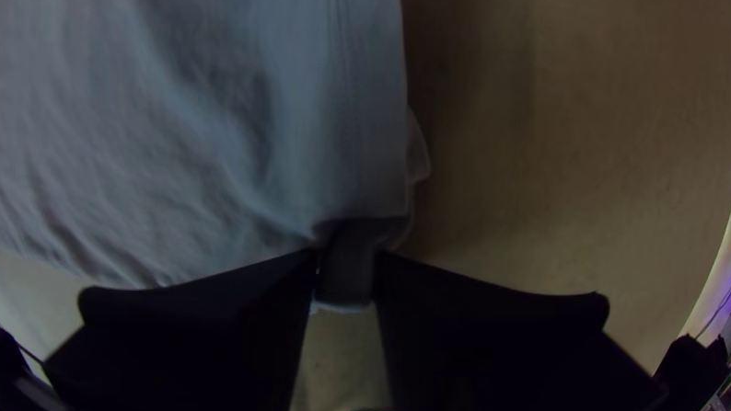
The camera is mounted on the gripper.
I'd like to know the distance between the surface at (344,251) and the surface at (411,221). In metres, please. -> 0.027 metres
camera to the surface at (507,205) distance pls
In metres, please. -> 0.112 metres
how far away is the surface at (344,251) from the camera in this shot
In metres, please. -> 0.100 metres
how about the surface at (411,221), is it farther than 0.045 metres from the camera
True or false? -> True
does the camera sit more than 0.2 metres from the surface at (405,189)
True or false? -> False
Work out how far the surface at (126,163) is from the camera's viewpoint. In metres, please. -> 0.100 metres
Checking: how far is the surface at (414,28) from my camera right now? In metres, please. -> 0.088 metres
